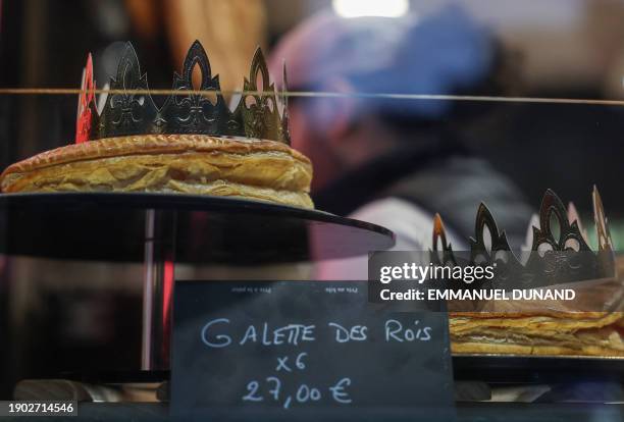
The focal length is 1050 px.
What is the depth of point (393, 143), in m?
0.977
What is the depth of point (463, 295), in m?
0.954
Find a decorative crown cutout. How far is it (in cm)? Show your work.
Pixel: (182, 104)
Edge pixels: (80, 102), (286, 104)
Apparent size = √((286 - 80)² + (104 - 102)²) = 206 px
Actual size ≈ 18.5 cm
Distance from the camera = focal length × actual size / apparent size = 1050 × 18.5 / 206 = 94.3 cm
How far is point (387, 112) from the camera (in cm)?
97.7
